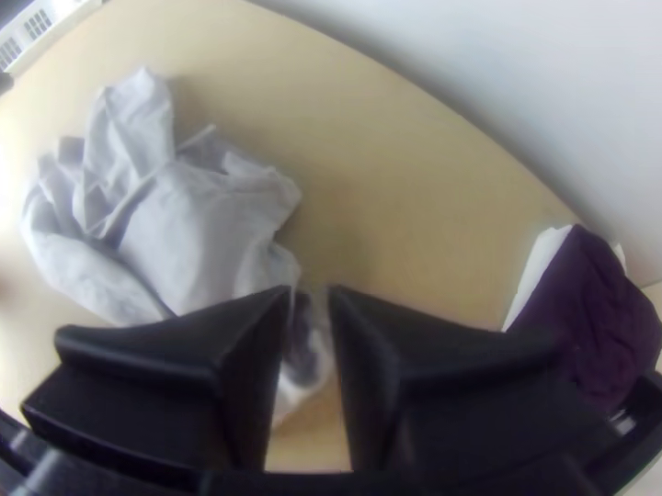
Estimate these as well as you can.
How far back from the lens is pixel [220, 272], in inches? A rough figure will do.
Approx. 9 inches.
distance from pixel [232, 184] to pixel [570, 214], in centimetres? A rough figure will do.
Approx. 48 centimetres.
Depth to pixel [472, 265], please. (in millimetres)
Approx. 337 millimetres.
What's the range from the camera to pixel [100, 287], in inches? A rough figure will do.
Approx. 9 inches.
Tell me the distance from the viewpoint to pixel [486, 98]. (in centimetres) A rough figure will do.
Approx. 53 centimetres.
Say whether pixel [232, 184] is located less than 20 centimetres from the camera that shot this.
No.
